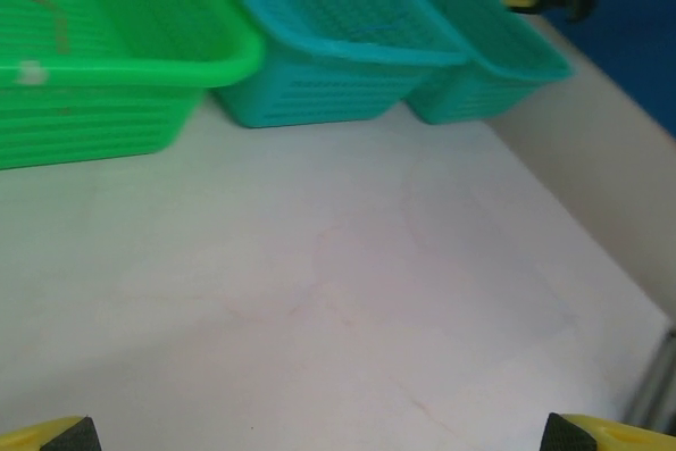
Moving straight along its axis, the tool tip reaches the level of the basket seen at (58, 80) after 14.1cm.
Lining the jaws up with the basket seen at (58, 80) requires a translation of 11.4cm left and 6.4cm up.
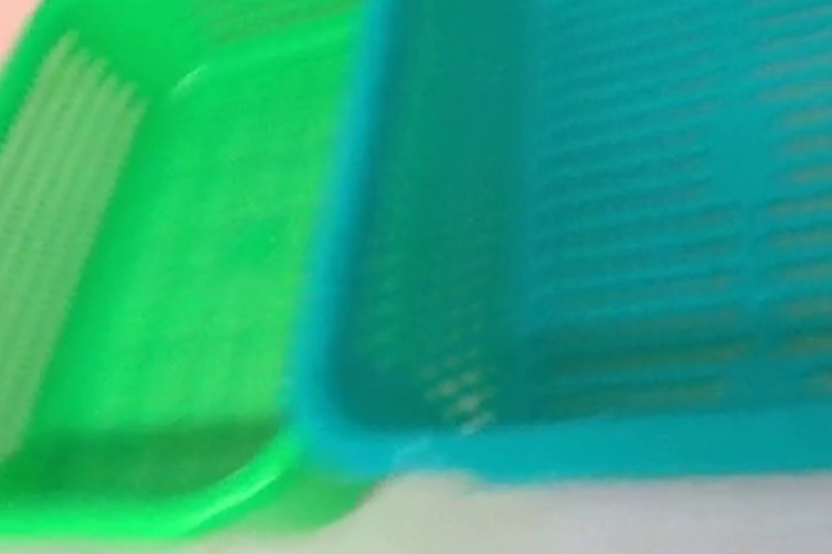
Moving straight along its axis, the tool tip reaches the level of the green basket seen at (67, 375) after 33.7cm.
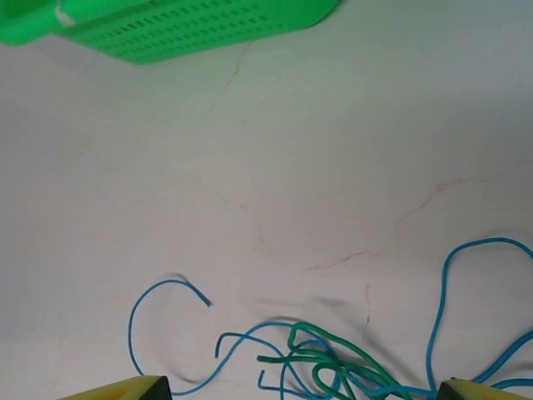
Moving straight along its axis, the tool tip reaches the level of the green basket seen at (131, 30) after 21.4cm.
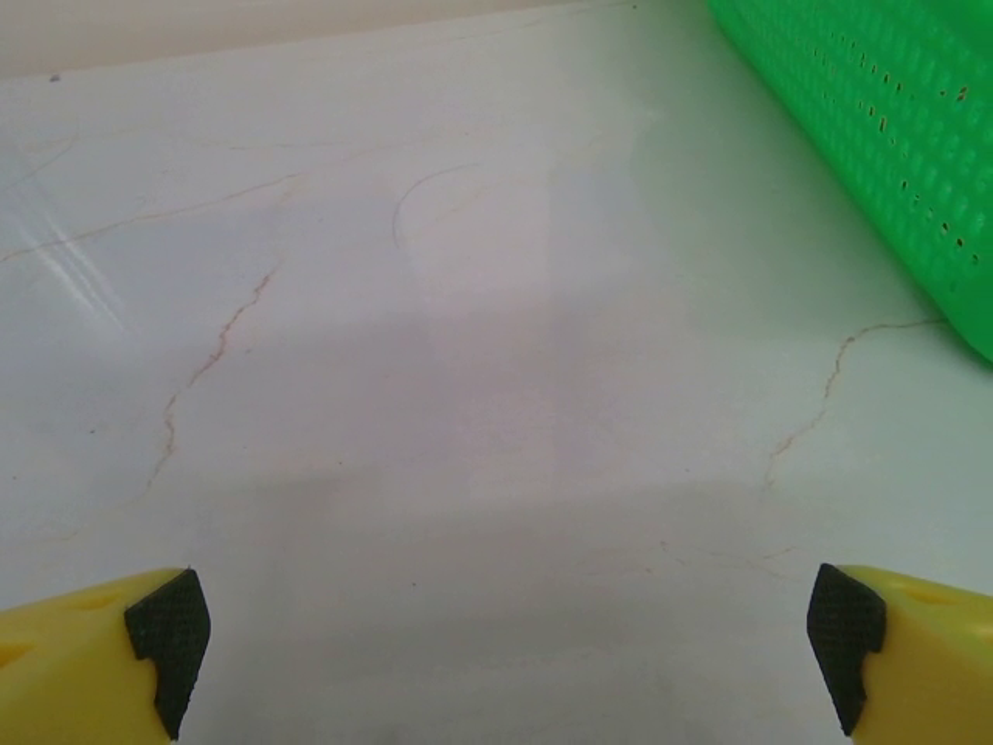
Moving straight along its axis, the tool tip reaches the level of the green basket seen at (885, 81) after 13.7cm.
